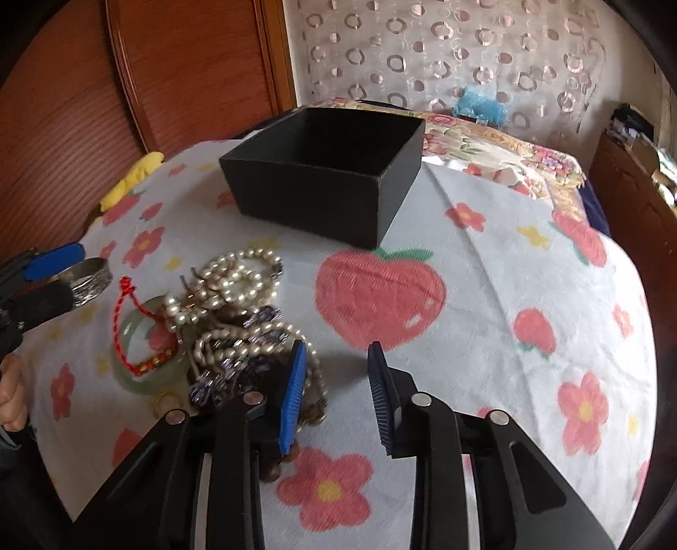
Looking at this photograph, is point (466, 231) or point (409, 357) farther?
point (466, 231)

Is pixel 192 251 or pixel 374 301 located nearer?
pixel 374 301

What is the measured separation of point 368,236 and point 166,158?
0.93 m

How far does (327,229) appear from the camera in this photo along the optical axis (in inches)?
6.91

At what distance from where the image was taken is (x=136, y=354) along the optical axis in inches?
5.39

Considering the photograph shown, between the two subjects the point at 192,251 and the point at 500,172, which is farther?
the point at 500,172

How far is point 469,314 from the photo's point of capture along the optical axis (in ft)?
0.46

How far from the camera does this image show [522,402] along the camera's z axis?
0.10 meters

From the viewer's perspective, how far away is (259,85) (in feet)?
3.05

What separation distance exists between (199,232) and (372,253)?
152mm

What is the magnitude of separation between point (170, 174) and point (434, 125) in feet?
3.65

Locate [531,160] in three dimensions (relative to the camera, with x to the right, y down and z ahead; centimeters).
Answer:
(83.4, -53.6, 79.4)

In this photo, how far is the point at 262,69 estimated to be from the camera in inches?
34.88

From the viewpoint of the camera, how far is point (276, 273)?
0.538 feet

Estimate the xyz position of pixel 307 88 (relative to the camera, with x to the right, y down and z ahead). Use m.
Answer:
(-0.259, -1.686, 1.762)

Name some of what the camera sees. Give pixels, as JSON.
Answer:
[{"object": "pearl strand", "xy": [236, 283]}, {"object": "red cord", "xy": [127, 313]}, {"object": "pale green ring", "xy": [127, 379]}]

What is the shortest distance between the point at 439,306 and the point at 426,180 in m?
0.14

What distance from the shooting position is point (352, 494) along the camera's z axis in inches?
3.51
